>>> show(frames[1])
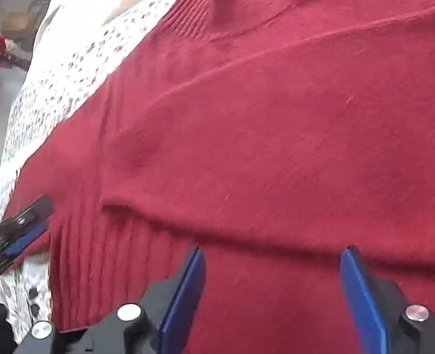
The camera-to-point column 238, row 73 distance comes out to 218 mm.
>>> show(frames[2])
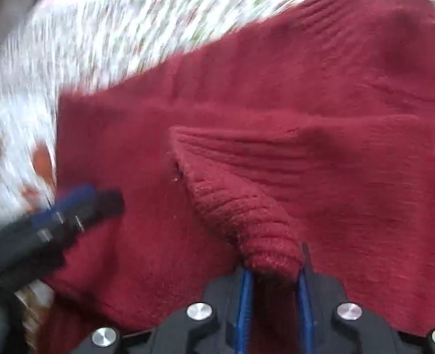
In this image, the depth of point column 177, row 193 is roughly 182 mm.
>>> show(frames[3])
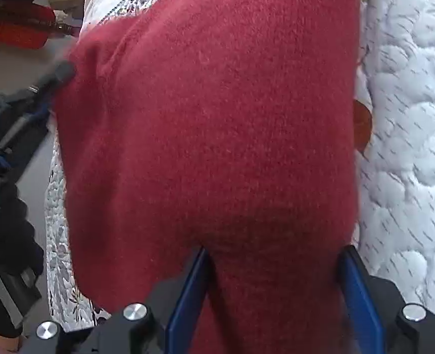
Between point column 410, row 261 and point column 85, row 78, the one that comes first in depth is point column 410, row 261.
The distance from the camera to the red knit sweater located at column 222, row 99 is 130 mm.
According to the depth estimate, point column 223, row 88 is 130 mm from the camera.
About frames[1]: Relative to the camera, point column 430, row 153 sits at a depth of 126 mm.
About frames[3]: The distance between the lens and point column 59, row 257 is 521 mm.
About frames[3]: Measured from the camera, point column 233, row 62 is 128 mm away.
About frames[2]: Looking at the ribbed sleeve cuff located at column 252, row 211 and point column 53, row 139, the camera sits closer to the ribbed sleeve cuff located at column 252, row 211.
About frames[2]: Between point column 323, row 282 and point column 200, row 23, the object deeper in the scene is point column 200, row 23.
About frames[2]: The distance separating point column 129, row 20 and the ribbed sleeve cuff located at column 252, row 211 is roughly 284 mm.
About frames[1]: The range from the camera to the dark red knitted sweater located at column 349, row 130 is 158 mm.
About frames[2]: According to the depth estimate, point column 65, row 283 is 194 mm from the camera.
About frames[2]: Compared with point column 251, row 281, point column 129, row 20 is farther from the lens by 204 mm.
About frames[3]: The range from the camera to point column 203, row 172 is 132 mm.
